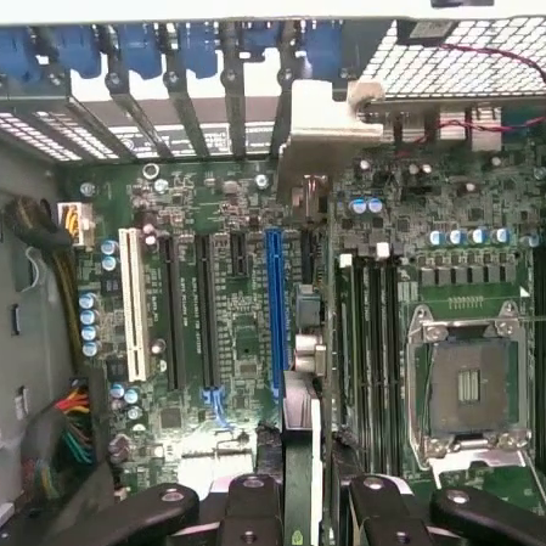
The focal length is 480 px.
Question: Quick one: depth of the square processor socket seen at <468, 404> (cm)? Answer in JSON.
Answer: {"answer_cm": 29.5}

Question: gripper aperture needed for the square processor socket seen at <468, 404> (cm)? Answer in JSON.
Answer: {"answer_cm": 4.9}

